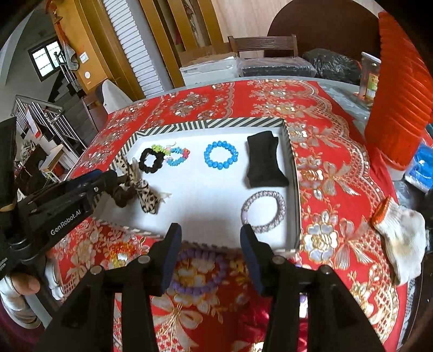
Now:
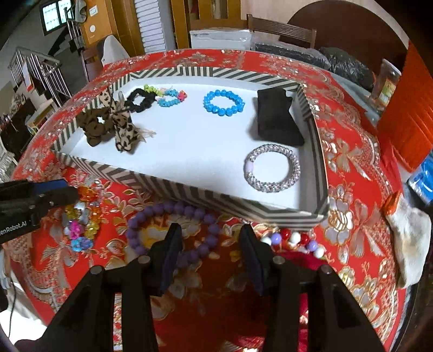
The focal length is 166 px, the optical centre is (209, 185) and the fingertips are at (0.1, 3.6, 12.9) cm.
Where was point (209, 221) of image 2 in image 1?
[219, 260]
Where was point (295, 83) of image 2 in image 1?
[280, 118]
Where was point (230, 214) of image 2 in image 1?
[232, 254]
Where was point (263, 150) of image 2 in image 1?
[255, 198]
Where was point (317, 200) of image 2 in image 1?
[295, 236]
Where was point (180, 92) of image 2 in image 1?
[184, 150]
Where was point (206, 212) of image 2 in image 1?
[216, 254]
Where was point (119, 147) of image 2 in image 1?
[145, 210]
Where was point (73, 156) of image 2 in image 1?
[110, 222]
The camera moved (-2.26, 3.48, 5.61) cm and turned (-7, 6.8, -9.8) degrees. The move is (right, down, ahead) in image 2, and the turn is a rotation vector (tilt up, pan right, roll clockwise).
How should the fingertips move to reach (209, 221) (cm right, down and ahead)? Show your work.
In image 1: (219, 260)
Lens distortion: small
With the camera's turn undone = (219, 260) rotated by (7, -6.8, 9.8) degrees = (189, 236)
Parallax in x = 189 - 209 = -20 px
Pixels from centre = 189 - 209 = -20 px
Depth = (focal length * move right - pixels from centre * move ahead) / parallax = (166 * (-2.26) - (-20) * 5.61) / (-20) = (-375.16 - (-112.2)) / (-20) = -262.96 / (-20) = 13.1 cm
Right of the camera = (x - centre x) * depth / focal length = (209 - 209) * 13.1 / 166 = 0.0 cm
Down from the camera = (y - centre y) * depth / focal length = (221 - 185) * 13.1 / 166 = 2.8 cm
Offset = (right, down, depth) - fingertips = (0.0, 2.8, 13.1) - (0.1, 3.6, 12.9) = (-0.1, -0.8, 0.2) cm
Between the fingers? yes
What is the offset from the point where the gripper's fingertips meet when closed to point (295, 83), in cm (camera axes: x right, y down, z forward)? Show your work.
In image 1: (280, 118)
Lens distortion: too large to triangulate
Depth: about 20.2 cm
Right of the camera: about 13.8 cm
Down from the camera: about -16.3 cm
Offset = (right, down, depth) - fingertips = (13.8, -16.3, 20.2) - (0.1, 3.6, 12.9) = (13.7, -19.9, 7.3) cm
Between the fingers? no
